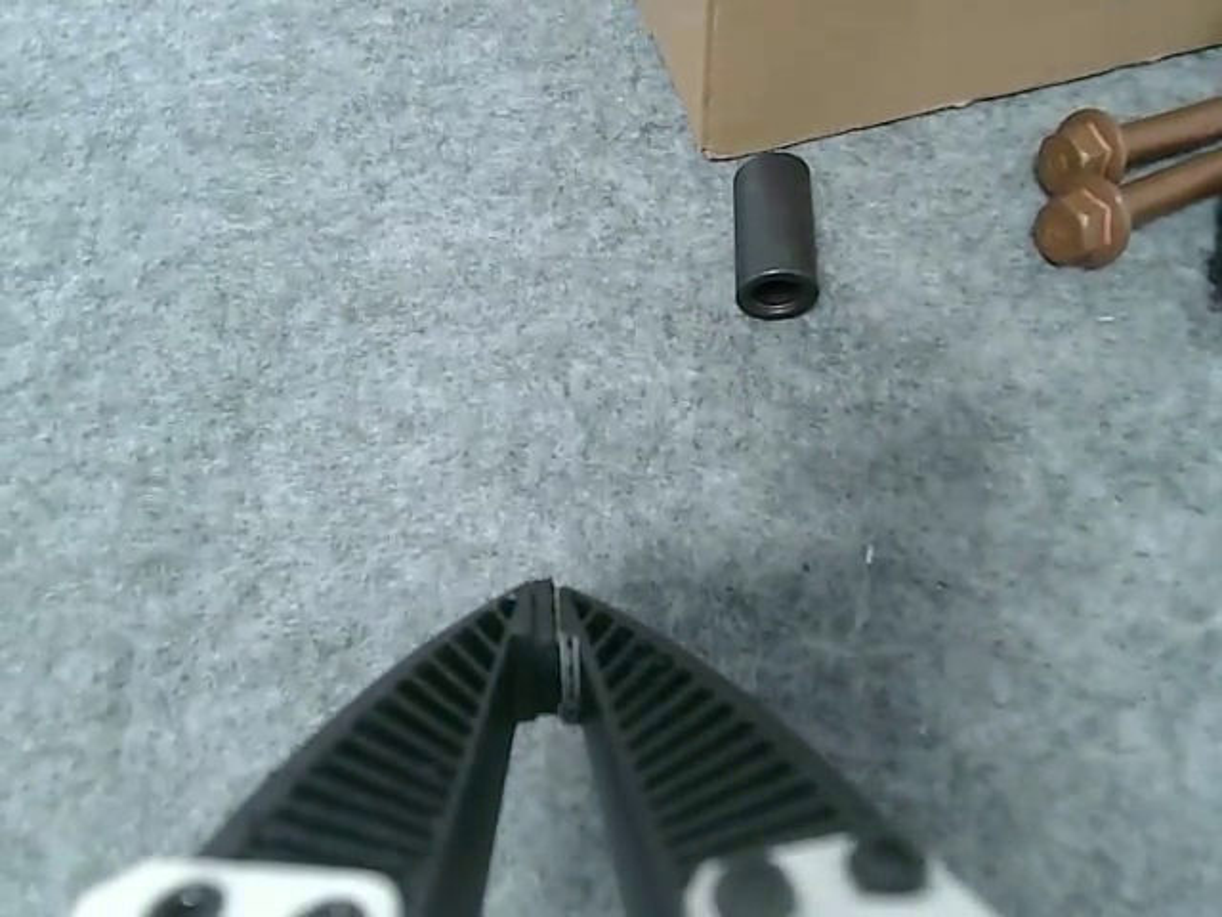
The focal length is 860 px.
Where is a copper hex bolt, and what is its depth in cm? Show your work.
Location: (1083, 228)
Opposite edges: (1041, 253), (1198, 155)
Span in pixels = sqrt((1198 - 1041)**2 + (253 - 155)**2) = 185 px
Real span ~ 4.3 cm
Distance from the camera = focal length * real span / span in pixels = 860 * 4.3 / 185 = 20.0 cm
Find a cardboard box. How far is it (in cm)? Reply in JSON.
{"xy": [770, 75], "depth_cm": 20.0}
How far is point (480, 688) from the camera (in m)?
0.107
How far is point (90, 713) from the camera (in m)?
0.169
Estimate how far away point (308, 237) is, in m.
0.219
